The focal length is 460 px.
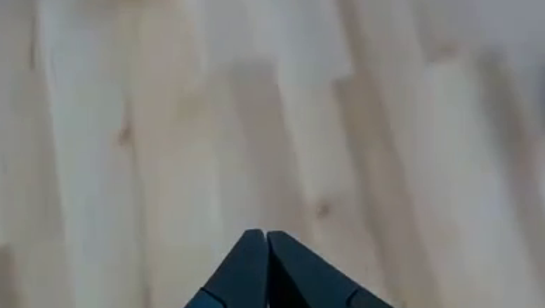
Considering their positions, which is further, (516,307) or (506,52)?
(506,52)

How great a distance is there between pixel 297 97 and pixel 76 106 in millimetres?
126

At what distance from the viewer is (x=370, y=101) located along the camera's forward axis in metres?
0.264

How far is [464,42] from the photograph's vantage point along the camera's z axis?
27.3 cm

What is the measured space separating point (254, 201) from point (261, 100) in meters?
0.057

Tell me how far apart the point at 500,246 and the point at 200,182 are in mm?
165

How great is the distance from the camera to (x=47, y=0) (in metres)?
0.267

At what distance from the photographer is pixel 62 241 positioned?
0.240 metres

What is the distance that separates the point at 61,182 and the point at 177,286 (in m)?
0.087

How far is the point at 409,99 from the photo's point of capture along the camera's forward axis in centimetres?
26.5

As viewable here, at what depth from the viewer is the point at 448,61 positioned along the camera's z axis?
270mm

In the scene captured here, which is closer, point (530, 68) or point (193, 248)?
point (193, 248)

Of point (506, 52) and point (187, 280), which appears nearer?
point (187, 280)

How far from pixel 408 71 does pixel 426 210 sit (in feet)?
0.258

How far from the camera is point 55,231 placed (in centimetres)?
24.1

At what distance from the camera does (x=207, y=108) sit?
25.9cm

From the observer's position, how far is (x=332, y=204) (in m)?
0.252

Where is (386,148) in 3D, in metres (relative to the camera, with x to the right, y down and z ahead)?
(0.062, -0.003, 0.259)

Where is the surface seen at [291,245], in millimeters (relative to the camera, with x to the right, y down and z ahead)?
(4, 19, 96)

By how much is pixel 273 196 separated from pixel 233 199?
0.022 meters

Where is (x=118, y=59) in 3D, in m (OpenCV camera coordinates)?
(-0.089, -0.055, 0.262)
